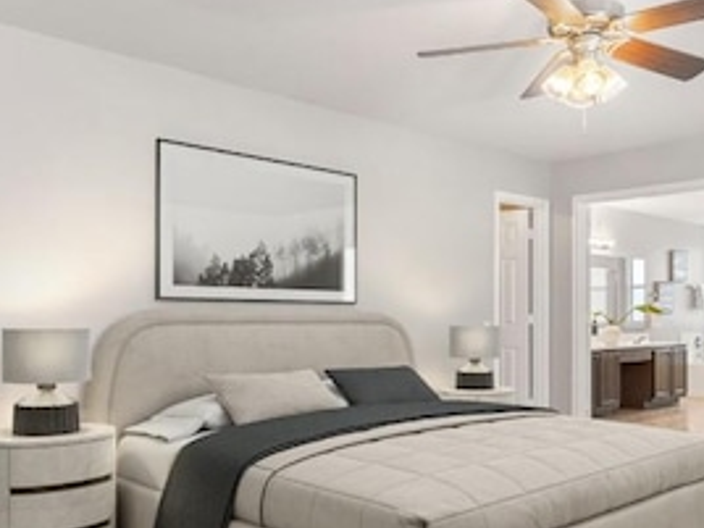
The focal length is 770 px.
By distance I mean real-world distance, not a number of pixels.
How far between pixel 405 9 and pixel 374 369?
2.07 meters

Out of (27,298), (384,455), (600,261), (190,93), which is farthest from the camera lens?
(600,261)

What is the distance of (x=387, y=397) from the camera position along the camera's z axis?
4328 mm

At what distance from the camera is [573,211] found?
685 centimetres

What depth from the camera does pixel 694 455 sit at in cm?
348

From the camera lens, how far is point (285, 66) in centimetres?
445

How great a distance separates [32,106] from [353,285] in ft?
7.55

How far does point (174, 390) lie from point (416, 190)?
2574mm

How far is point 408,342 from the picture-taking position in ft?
17.9

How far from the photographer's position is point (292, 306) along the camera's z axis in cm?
493

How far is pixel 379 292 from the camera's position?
5.47 metres

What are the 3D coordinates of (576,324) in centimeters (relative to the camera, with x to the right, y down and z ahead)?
(197, 56, 683)

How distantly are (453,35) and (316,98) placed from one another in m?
1.31

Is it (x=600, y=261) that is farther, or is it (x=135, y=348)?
(x=600, y=261)

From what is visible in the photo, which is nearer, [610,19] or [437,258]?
[610,19]

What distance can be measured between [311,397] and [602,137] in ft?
11.3

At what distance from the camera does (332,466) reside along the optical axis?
274cm

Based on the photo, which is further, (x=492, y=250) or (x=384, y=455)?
(x=492, y=250)

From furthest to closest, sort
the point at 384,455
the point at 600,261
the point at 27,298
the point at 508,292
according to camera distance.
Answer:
the point at 600,261
the point at 508,292
the point at 27,298
the point at 384,455

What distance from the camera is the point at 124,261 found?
414 cm

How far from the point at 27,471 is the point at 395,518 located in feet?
5.38

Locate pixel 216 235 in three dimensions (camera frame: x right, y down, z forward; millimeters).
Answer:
(-798, -154, 4558)

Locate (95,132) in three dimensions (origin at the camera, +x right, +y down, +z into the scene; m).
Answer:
(-1.33, -0.67, 4.07)
